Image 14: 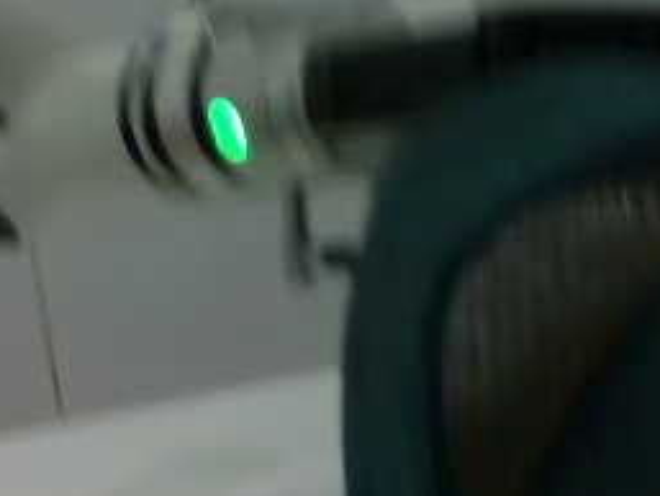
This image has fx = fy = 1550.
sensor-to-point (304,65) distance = 44.2 centimeters
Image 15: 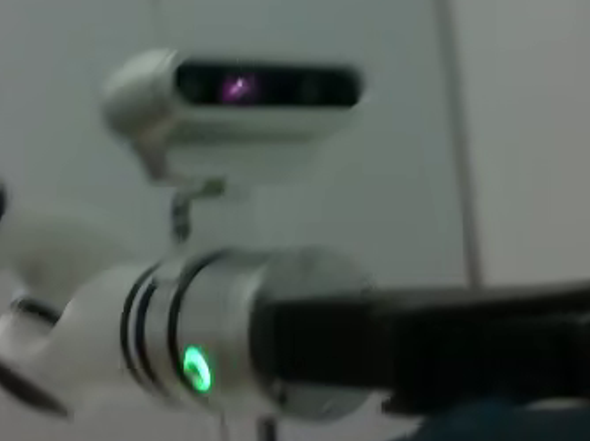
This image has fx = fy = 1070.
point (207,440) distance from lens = 155.1 centimeters
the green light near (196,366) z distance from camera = 36.0 centimeters
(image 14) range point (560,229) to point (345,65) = 14.7 centimeters
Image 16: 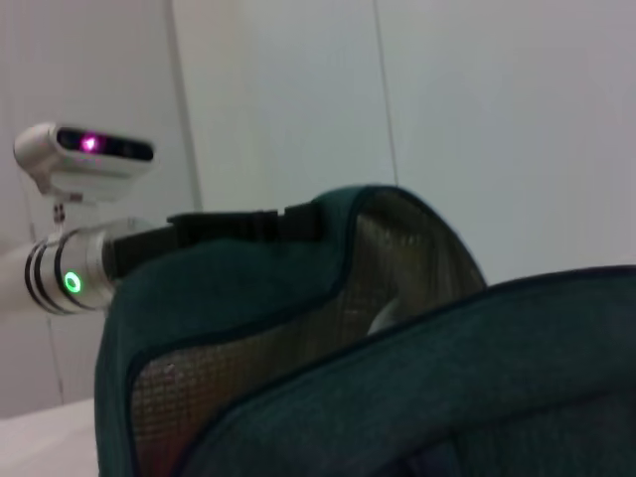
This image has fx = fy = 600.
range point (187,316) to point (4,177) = 130.6 centimeters
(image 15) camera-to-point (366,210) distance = 149.3 centimeters
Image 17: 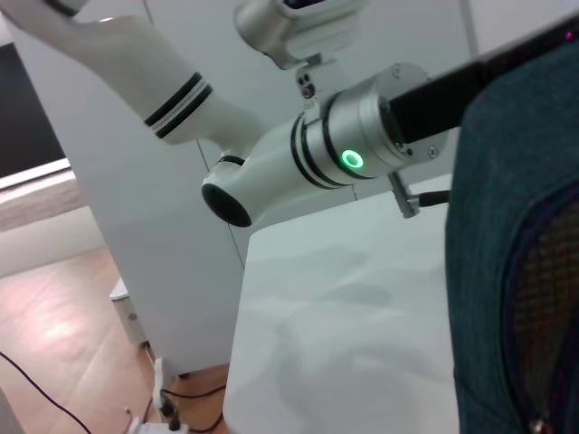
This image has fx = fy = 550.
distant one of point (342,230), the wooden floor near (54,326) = the wooden floor near (54,326)
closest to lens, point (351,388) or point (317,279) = point (351,388)
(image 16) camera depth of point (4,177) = 137.2 centimeters
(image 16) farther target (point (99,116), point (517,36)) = point (99,116)
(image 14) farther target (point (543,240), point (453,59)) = point (453,59)
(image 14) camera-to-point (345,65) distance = 43.3 centimeters
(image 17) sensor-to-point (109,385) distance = 184.4 centimeters
